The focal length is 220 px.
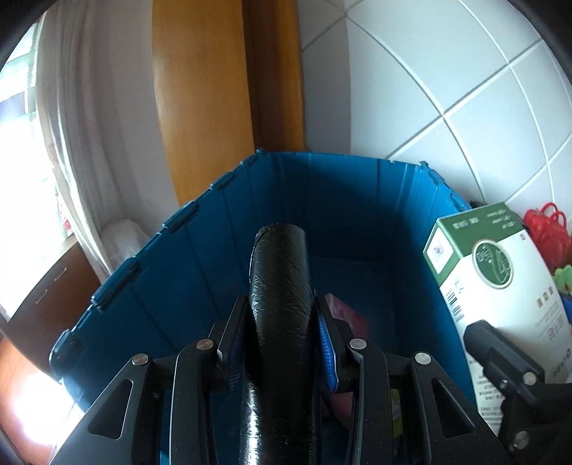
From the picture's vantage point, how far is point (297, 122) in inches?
19.90

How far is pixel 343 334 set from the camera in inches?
3.34

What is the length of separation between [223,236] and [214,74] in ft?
1.44

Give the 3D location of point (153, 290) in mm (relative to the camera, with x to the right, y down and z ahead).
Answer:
(-133, 48, 198)

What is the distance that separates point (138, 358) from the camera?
0.207 ft

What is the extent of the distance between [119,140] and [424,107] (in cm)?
128.5

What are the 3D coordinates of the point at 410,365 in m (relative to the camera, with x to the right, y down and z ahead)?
(0.047, 0.044, 0.062)

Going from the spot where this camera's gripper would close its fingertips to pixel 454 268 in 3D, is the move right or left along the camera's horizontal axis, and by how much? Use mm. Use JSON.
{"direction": "right", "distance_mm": 93}

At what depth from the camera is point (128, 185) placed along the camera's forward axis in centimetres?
94.2

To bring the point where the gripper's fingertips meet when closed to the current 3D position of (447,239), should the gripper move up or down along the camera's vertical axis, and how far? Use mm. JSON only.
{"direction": "up", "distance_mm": 38}

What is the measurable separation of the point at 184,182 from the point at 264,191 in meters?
0.33

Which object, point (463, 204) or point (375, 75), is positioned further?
point (375, 75)

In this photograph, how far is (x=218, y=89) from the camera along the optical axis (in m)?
0.45

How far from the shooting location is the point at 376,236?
1.834 ft

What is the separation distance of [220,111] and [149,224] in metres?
0.84

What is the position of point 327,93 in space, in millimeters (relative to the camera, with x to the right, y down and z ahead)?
(132, -439, 524)

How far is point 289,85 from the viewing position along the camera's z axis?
45.0 cm

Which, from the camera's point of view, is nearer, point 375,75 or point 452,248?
point 452,248

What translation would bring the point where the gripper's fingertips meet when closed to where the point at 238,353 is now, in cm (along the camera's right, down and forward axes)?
(-1.8, 1.1, -4.6)

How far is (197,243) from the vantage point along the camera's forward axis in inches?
10.69

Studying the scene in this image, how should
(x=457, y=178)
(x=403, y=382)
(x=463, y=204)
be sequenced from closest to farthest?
(x=403, y=382) < (x=463, y=204) < (x=457, y=178)

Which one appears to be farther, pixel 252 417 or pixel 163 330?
pixel 163 330

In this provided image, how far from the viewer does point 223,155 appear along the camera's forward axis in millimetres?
559

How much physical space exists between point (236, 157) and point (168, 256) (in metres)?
0.41

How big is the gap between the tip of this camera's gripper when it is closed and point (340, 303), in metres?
0.28

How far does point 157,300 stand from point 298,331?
0.583 ft

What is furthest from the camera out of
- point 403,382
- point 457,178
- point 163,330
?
point 457,178
